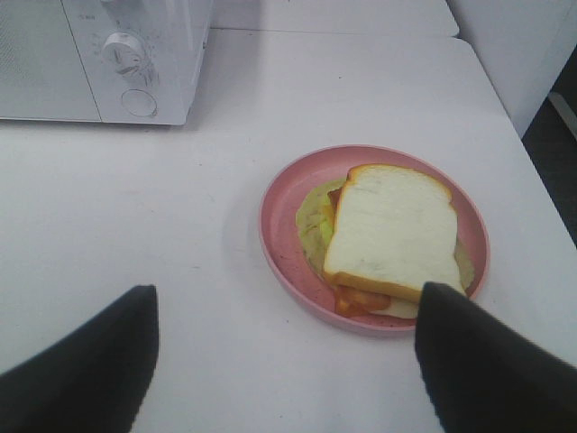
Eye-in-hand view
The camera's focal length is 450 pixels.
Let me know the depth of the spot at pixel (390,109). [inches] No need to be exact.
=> 23 inches
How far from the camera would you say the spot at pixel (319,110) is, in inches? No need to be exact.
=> 23 inches
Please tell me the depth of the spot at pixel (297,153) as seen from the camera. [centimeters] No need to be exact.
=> 52 centimeters
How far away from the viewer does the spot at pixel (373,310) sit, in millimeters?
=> 368 millimeters
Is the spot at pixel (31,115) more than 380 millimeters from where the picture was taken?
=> Yep
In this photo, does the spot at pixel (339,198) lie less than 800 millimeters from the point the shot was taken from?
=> Yep
